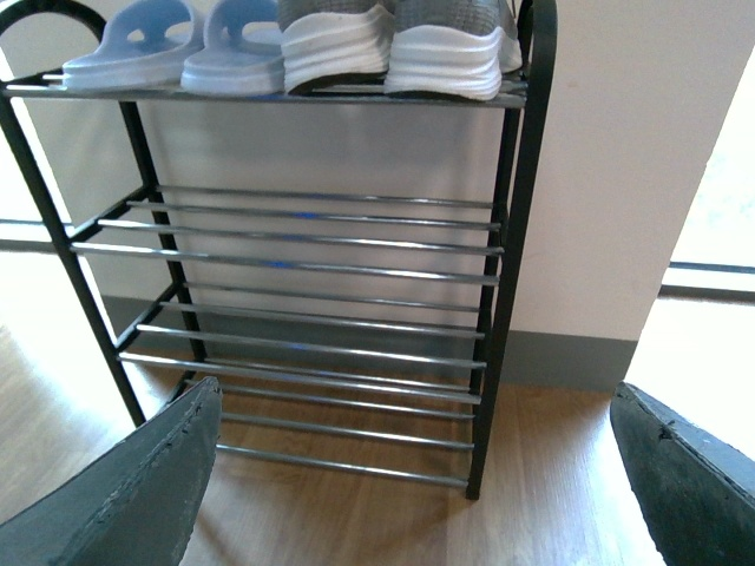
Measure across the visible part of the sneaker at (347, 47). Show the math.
Physical size: about 8.9 cm
Endpoints: (282, 47), (389, 47)
Size in pixels = 389 - 282 = 107 px
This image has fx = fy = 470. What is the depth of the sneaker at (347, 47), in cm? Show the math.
Distance = focal length * physical size / size in pixels = 470 * 8.9 / 107 = 39.1 cm
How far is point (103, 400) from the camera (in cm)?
83.1
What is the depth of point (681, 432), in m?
0.08
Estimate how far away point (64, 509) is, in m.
0.06
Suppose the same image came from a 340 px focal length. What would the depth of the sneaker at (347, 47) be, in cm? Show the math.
Distance = focal length * physical size / size in pixels = 340 * 8.9 / 107 = 28.3 cm
